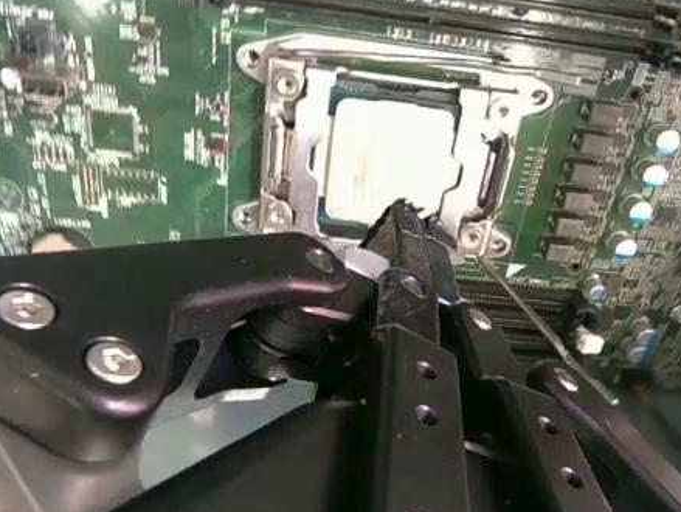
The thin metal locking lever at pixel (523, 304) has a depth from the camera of twenty-three centimetres.
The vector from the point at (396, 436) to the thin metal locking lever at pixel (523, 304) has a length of seventeen centimetres.
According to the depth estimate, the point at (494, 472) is nine centimetres from the camera.
